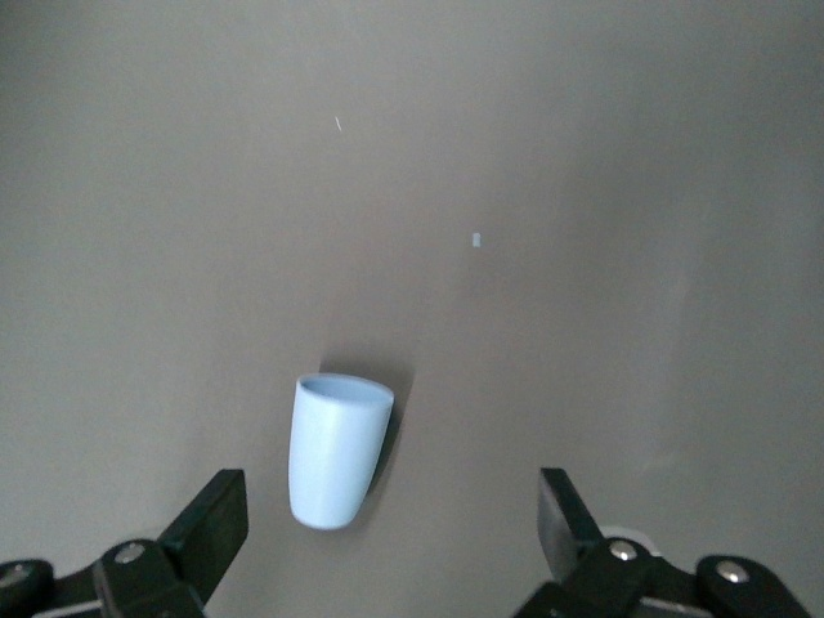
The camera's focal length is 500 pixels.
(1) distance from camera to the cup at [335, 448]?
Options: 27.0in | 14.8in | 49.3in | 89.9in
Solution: 14.8in
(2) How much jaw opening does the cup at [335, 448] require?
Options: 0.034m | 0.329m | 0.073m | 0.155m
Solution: 0.073m
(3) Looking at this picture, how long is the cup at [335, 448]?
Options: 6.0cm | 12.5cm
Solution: 12.5cm
